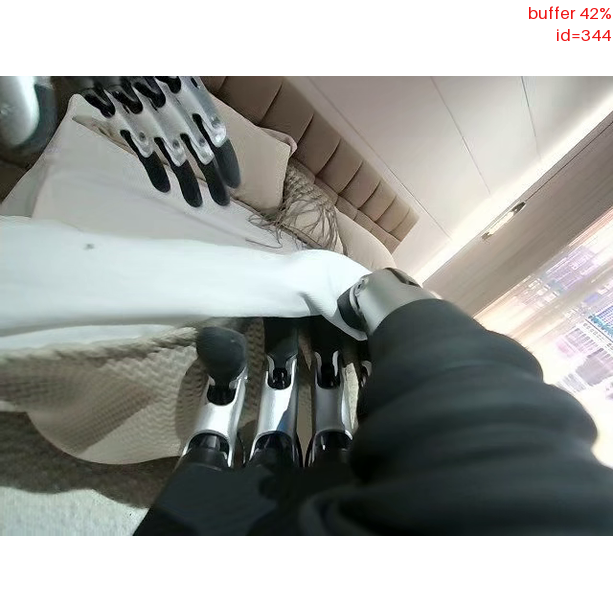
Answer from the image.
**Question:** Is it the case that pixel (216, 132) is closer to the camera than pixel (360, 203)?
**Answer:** Yes.

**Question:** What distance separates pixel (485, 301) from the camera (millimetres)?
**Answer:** 2480

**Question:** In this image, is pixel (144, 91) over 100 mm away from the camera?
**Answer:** Yes.

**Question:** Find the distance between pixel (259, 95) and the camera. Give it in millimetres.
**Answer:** 1084

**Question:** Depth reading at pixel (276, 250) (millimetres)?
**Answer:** 891

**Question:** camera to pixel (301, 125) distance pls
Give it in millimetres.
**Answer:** 1213

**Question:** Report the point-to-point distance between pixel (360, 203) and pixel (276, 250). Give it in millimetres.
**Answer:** 908

